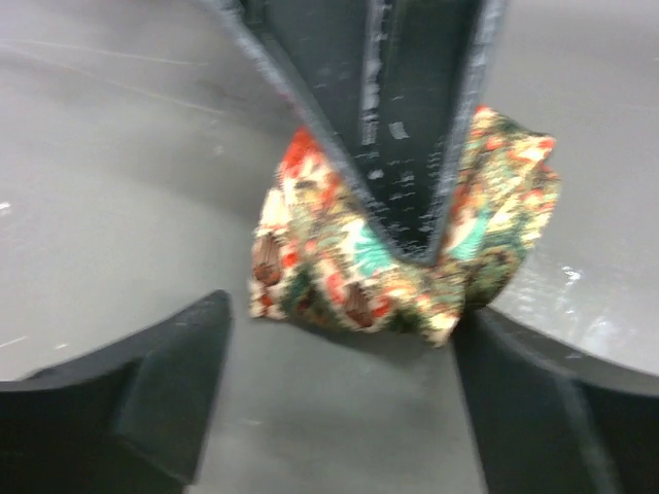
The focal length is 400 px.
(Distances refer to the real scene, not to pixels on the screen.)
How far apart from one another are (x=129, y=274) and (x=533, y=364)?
15.2 centimetres

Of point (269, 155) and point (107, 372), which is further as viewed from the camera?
point (269, 155)

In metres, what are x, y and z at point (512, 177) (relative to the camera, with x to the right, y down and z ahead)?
(0.046, -0.018, 0.103)

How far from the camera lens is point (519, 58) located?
0.174 metres

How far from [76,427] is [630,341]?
0.168 m

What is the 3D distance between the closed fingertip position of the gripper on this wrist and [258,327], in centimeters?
3.3

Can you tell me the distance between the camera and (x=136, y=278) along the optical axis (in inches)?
6.48

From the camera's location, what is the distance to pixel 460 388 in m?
0.144

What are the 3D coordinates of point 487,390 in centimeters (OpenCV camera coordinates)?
(4.2, 3.9, 10.9)

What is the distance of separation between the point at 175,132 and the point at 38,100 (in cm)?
7.4

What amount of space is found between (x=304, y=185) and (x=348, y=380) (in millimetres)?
75

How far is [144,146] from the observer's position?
0.588ft

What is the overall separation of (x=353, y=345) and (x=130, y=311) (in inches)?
3.58

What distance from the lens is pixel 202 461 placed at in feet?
0.478

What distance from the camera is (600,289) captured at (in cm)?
14.8

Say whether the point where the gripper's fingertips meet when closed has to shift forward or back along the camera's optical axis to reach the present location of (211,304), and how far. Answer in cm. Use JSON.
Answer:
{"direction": "back", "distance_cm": 1.9}

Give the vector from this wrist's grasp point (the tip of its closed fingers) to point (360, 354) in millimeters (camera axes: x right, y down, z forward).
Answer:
(9, 21, 1)

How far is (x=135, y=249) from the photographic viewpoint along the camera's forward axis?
0.168 metres

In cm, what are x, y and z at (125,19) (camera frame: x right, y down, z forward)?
(-10.4, -11.4, 19.8)

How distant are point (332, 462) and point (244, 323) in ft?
0.196

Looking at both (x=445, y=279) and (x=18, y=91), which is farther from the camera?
(x=18, y=91)

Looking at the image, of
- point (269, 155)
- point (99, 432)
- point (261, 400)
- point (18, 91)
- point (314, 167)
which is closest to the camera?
point (99, 432)

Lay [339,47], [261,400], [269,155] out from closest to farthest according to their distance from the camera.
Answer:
[339,47] < [261,400] < [269,155]

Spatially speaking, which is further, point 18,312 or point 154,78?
point 154,78

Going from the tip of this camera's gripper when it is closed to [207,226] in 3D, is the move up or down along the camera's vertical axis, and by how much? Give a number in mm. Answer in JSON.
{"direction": "up", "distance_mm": 28}

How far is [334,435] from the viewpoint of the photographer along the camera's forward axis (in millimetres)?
144

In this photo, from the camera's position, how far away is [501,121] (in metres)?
0.108
